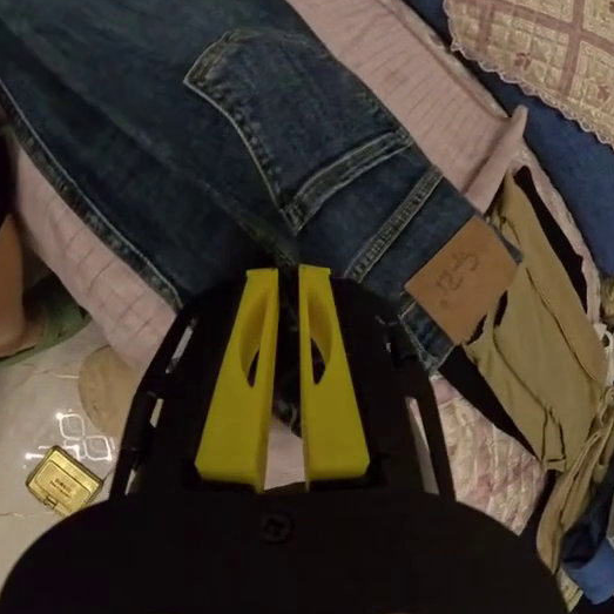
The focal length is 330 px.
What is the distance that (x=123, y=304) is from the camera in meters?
0.317

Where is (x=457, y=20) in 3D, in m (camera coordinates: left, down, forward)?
(-0.354, -0.643, 0.523)

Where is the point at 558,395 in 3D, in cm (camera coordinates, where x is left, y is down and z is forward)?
(-45.7, 17.1, 49.1)

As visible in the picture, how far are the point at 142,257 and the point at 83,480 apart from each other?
98.3cm

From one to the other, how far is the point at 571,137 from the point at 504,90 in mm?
204

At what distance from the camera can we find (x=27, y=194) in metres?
0.282

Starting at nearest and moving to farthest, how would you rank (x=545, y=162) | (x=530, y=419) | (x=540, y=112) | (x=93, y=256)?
(x=93, y=256)
(x=530, y=419)
(x=540, y=112)
(x=545, y=162)

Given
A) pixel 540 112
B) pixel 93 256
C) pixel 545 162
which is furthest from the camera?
pixel 545 162

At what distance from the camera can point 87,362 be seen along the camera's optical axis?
89.2 cm

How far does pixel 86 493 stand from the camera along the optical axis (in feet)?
2.710

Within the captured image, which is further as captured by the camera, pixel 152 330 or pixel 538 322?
pixel 538 322

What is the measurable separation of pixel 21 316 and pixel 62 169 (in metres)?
0.475

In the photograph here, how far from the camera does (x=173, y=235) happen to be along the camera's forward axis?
29.7 cm

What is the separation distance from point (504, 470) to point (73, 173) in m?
0.780

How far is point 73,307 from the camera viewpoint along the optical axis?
2.693 ft

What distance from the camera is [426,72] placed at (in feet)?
1.802

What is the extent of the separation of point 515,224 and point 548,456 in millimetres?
441

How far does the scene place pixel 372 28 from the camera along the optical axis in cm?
49.8

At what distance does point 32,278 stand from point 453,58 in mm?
1235

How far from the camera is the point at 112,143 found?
27.6 centimetres

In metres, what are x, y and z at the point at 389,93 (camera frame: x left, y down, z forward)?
(-0.147, -0.369, 0.487)

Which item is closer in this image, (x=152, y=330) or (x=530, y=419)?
(x=152, y=330)
